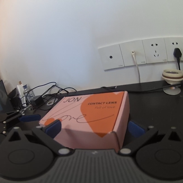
<question>Work out how far the spot at (23, 104) is from the camera's viewpoint. In cm, please. Return JSON.</question>
<answer>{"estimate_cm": 64.2}</answer>
<question>Depth comparison between the spot at (92, 28) and the black desktop at (157, 107): which is farther? Return JSON.</question>
<answer>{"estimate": "spot at (92, 28)"}</answer>
<question>Depth estimate for the spot at (13, 47), please. In cm, please. Return JSON.</question>
<answer>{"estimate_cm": 57.7}</answer>
<question>Can you tell how far the spot at (58, 75) is from the camera, in cm? Return JSON.</question>
<answer>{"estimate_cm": 52.2}</answer>
<question>Camera-to-spot at (171, 27) range, in cm? Return JSON.</question>
<answer>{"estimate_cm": 23.7}</answer>
<question>If you measured straight from the black desktop at (157, 107) to the spot at (58, 75) with a ruler, what would you get, in cm? Return JSON.</question>
<answer>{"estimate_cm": 46.5}</answer>
